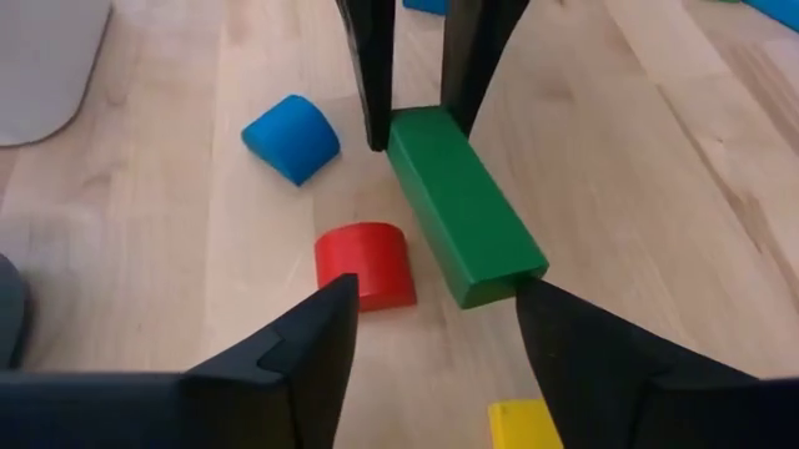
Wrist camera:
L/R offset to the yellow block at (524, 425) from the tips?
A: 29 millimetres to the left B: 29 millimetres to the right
B
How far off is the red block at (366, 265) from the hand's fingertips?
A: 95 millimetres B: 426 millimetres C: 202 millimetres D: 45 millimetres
D
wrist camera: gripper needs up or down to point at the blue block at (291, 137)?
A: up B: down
A
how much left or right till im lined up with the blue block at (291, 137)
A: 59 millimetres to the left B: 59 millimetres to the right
A
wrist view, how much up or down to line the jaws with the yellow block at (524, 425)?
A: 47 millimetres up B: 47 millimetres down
B
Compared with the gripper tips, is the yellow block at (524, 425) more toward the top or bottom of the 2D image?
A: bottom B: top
A
